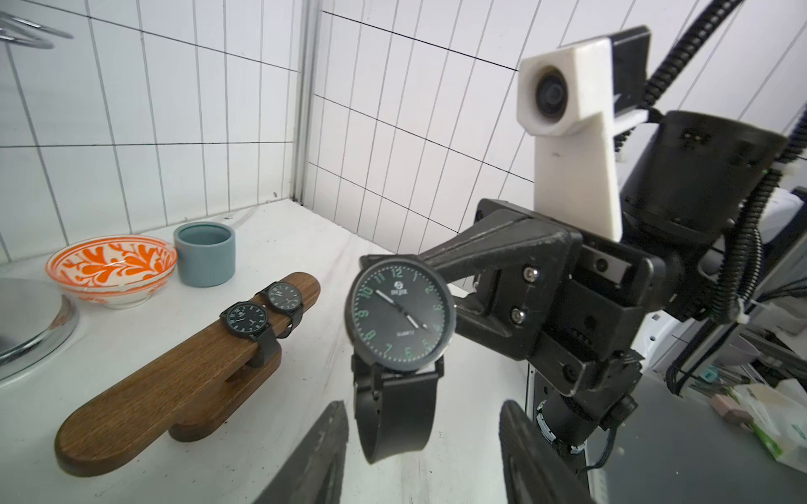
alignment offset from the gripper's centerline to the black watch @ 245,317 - Left by 0.181 meters, down by 0.103 meters.
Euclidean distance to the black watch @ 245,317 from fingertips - 0.272 meters.
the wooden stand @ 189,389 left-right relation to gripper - Left.
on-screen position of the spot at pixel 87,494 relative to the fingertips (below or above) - Below.
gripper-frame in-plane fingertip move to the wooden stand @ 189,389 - Left by 0.191 meters, down by 0.114 meters.
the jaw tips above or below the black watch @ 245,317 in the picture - Below.
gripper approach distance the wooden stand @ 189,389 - 0.100 meters.
